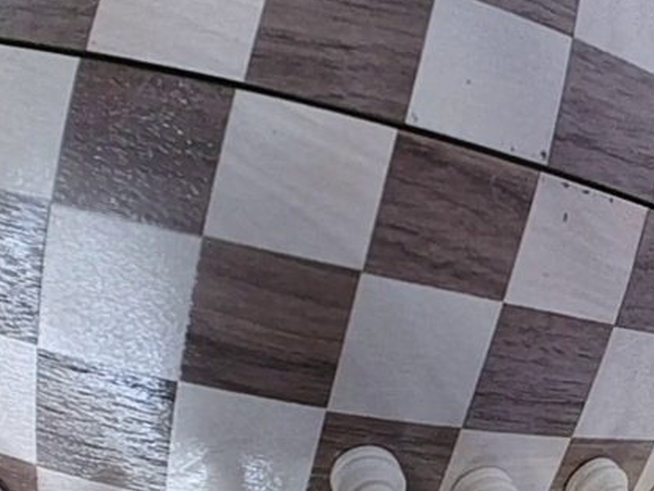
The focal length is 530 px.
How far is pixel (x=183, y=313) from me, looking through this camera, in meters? about 0.099 meters
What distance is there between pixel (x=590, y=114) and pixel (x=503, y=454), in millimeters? about 79 millimeters
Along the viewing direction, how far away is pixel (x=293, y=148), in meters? about 0.096 meters
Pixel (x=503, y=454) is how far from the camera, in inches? about 4.4 inches
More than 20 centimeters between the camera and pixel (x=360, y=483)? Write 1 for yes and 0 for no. 0
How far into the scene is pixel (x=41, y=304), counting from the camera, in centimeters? about 9.6 centimeters
